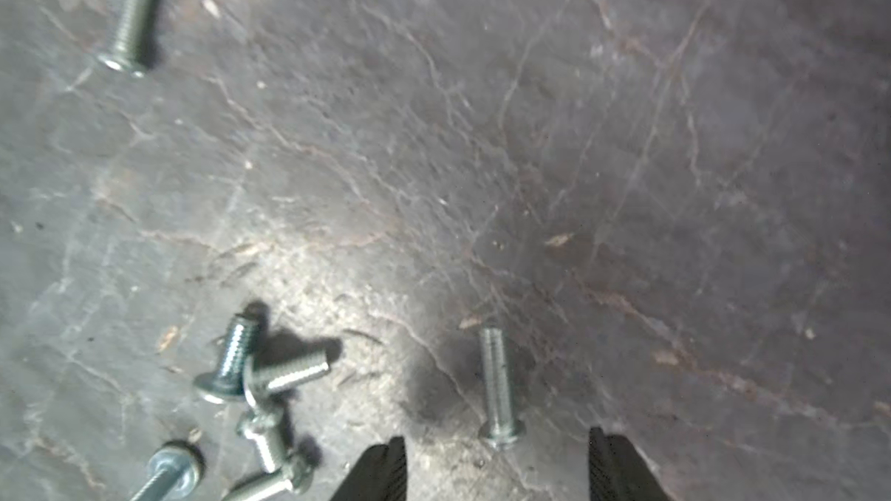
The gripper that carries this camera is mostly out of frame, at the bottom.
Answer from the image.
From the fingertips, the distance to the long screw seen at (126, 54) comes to 104 millimetres.
